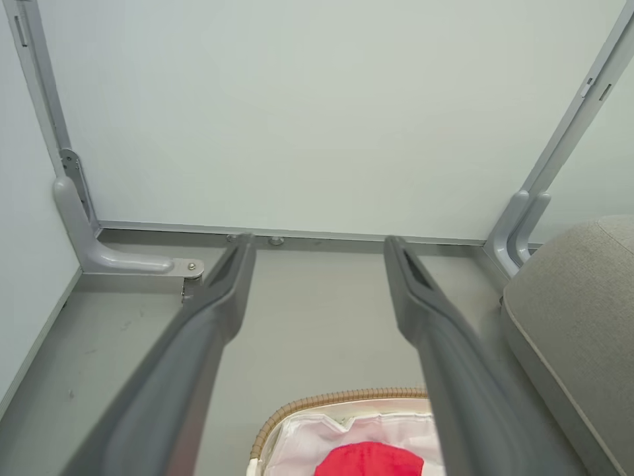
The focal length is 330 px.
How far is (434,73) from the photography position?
22.02 inches

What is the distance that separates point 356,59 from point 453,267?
0.585 meters

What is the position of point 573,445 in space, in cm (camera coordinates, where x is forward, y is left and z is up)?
(50.0, -40.6, -32.9)

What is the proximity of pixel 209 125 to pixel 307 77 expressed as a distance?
0.192 metres

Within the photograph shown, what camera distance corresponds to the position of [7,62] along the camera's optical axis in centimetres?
33.2

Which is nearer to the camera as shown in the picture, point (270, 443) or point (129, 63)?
point (270, 443)

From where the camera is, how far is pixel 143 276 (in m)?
0.580

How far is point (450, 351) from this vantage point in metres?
0.070

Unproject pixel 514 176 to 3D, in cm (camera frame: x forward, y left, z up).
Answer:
(73.0, -45.2, 14.2)

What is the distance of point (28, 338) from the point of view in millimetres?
416

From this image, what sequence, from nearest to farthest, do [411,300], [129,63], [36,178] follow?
[411,300] < [36,178] < [129,63]

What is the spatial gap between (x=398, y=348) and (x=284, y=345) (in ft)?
0.735

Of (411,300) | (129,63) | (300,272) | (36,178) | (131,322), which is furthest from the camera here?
(300,272)

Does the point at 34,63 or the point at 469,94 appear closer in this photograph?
the point at 34,63

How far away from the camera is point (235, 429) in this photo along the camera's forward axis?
0.478 metres

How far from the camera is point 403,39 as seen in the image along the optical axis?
516 mm

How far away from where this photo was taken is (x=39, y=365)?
49.0 centimetres

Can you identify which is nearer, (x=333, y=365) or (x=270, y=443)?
(x=270, y=443)

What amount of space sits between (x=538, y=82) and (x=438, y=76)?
21.0cm

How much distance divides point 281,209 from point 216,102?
0.253 meters

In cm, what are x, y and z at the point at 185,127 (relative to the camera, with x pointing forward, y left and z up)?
(55.3, 23.3, 19.6)

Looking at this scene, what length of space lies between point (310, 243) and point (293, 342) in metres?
0.294

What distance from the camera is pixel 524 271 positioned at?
0.595 metres
